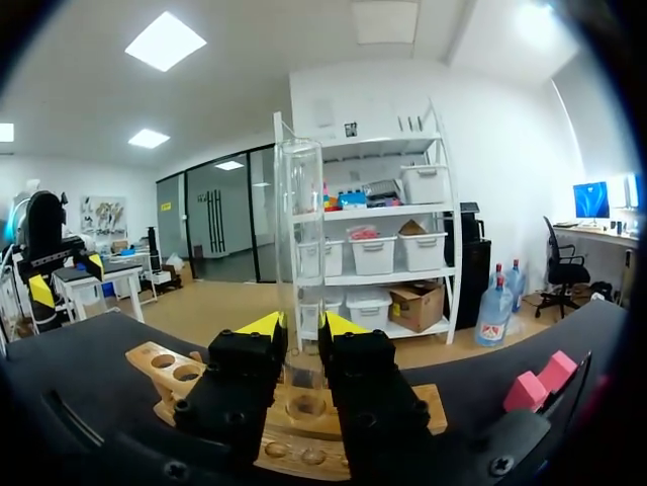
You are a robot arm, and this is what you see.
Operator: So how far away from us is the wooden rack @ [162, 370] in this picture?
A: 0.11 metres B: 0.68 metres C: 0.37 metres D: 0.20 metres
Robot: A: 0.11 metres
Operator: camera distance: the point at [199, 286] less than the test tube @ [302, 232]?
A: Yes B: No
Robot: B: No
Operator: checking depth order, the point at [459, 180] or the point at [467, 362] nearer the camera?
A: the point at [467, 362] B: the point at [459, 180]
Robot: A: the point at [467, 362]
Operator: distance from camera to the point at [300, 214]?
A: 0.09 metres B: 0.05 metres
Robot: A: 0.09 metres
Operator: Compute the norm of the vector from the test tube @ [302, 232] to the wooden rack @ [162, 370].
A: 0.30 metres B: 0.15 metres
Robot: B: 0.15 metres
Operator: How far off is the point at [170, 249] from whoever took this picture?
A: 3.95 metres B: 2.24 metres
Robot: A: 3.95 metres
